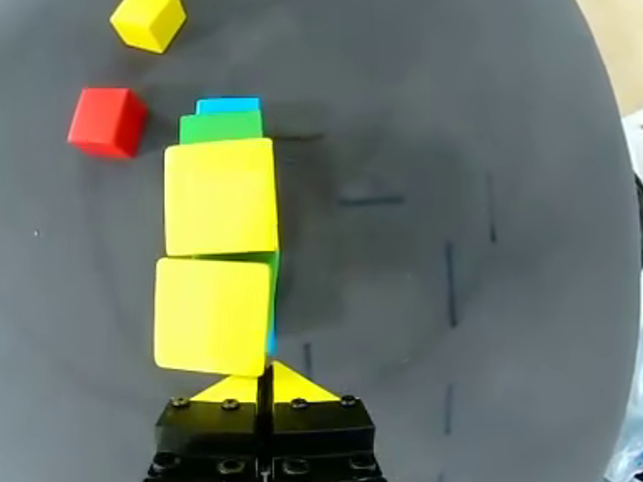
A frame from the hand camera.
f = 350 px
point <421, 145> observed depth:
187 mm.
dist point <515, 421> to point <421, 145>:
188 mm.
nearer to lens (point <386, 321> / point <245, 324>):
Point <245, 324>.
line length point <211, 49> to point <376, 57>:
97 mm.
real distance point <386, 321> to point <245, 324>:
110 mm.
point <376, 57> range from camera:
187 mm.
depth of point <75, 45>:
167 mm.
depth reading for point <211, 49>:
177 mm.
